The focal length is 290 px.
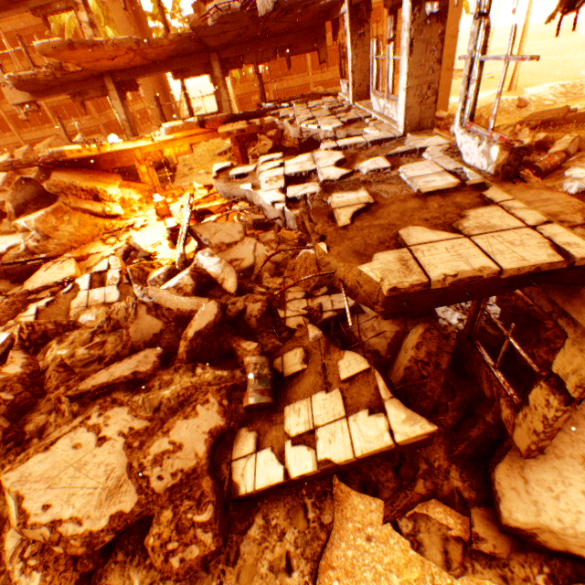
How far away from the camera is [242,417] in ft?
17.6

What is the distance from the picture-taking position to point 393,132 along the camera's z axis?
5.97 meters

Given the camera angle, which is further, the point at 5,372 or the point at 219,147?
the point at 219,147

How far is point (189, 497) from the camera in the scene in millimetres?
4223

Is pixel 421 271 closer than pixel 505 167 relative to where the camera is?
Yes

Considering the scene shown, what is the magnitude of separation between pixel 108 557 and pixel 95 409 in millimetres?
2081

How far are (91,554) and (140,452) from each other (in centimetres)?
130

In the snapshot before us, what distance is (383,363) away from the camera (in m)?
6.09

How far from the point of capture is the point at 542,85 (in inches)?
1097

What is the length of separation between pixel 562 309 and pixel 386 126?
5.41 metres

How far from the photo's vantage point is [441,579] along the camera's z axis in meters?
3.84

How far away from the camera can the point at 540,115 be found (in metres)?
22.1

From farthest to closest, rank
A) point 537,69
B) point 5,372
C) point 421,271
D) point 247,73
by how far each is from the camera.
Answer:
point 537,69 > point 247,73 > point 5,372 > point 421,271

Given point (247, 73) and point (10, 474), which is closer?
point (10, 474)

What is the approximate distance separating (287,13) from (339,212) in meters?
11.1

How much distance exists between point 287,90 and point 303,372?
39706 mm

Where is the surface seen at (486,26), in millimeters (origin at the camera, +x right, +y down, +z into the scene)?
(2316, -3178, 3488)

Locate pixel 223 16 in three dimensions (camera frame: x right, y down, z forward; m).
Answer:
(-1.77, -7.08, 7.52)

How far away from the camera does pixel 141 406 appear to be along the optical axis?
5152mm

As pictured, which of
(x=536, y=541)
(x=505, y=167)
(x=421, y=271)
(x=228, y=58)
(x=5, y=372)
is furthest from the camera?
(x=228, y=58)

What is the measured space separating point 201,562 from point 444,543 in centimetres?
338

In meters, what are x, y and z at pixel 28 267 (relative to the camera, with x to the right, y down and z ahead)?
(-10.18, -0.97, 11.29)

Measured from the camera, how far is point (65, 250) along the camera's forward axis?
489 inches
